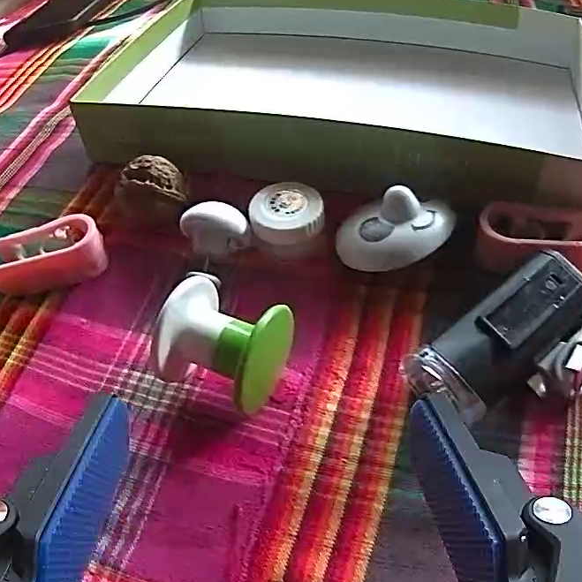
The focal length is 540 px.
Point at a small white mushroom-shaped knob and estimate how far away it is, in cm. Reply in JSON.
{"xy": [213, 226], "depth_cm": 18.9}
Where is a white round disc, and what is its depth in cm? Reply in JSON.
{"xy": [288, 215], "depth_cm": 18.8}
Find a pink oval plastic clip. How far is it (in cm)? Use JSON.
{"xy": [45, 257], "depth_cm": 19.2}
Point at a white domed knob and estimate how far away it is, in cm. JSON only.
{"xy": [394, 228], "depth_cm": 17.5}
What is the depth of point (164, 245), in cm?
21.4
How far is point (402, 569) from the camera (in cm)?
12.3
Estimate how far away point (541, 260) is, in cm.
16.0
